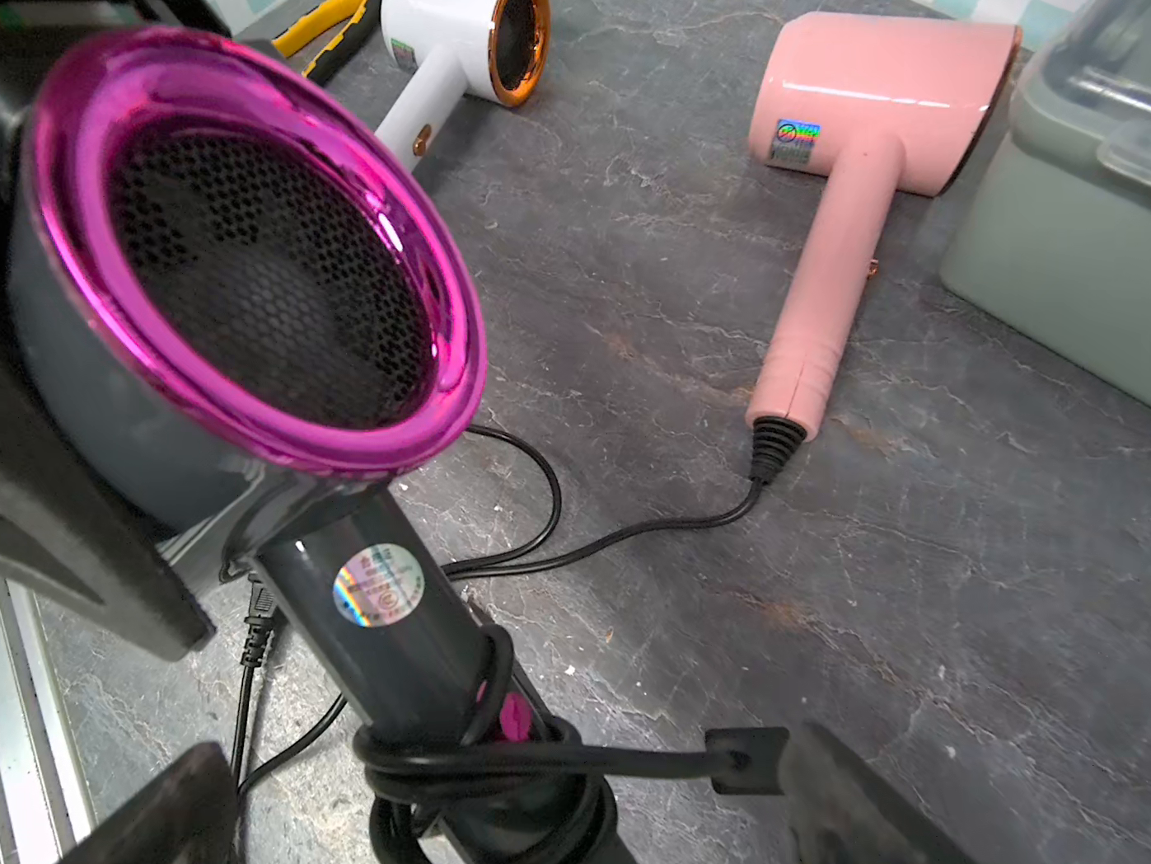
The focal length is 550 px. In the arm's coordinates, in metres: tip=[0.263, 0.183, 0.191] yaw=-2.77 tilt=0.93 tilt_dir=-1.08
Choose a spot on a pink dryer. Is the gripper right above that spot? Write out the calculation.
Pink dryer: at (864, 104)
Spot straight below the gripper: (513, 783)
Gap right in the picture ≈ 0.180 m
Gap up in the picture ≈ 0.299 m
Picture right, in the arm's axes = (cos(yaw), sin(yaw)) = (cos(-2.77), sin(-2.77)) = (-0.932, -0.363)
Picture up, in the arm's axes = (-sin(yaw), cos(yaw)) = (0.363, -0.932)
Move = gap right · picture right + gap up · picture up = 0.180 · (-0.932, -0.363) + 0.299 · (0.363, -0.932) = (-0.059, -0.344) m
Target = tip + move = (0.263, 0.183) + (-0.059, -0.344) = (0.204, -0.161) m
Distance to move = √((-0.059)² + (-0.344)²) = 0.349 m
Lined up (within 0.02 m)? 0.349 ≥ 0.02, so no
